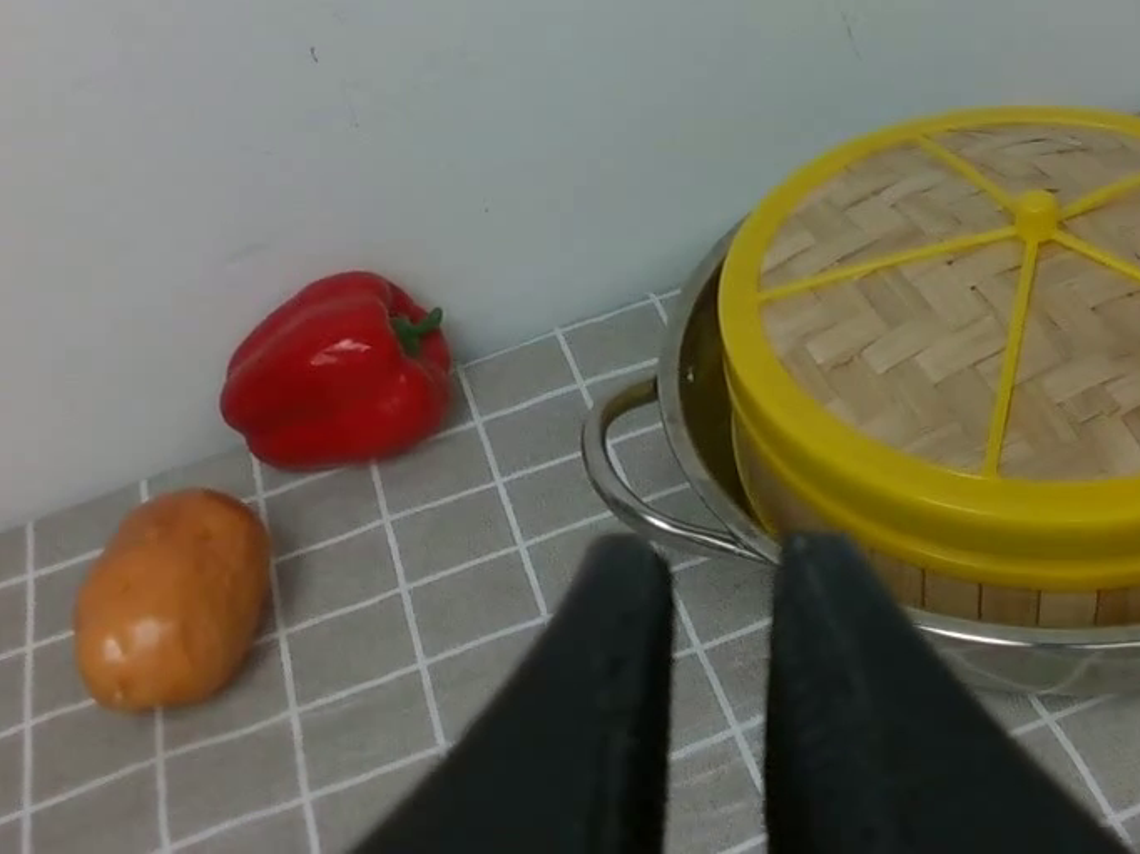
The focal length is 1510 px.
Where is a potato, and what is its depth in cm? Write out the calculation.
Location: (171, 592)
Edges: (172, 493), (172, 706)
Size in the image = 706 - 493 = 213 px
Actual size ≈ 7.7 cm
Distance = focal length * actual size / size in the image = 1510 * 7.7 / 213 = 54.6 cm
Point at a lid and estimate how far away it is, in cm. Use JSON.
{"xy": [1077, 246], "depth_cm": 50.3}
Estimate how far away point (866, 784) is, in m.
0.080
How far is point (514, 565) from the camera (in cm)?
58.3
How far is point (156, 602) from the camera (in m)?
0.528
